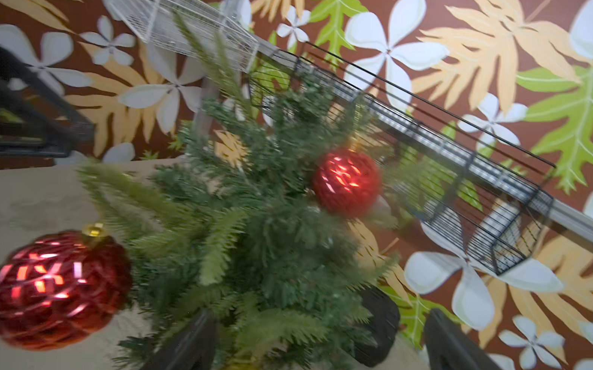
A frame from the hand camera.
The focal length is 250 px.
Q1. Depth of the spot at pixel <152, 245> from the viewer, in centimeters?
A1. ~19.2 cm

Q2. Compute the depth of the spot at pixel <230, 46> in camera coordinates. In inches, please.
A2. ~24.4 in

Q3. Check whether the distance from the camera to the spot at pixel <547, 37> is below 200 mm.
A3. no

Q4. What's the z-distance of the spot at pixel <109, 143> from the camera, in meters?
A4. ~0.711 m

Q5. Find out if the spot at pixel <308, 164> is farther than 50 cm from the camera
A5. no

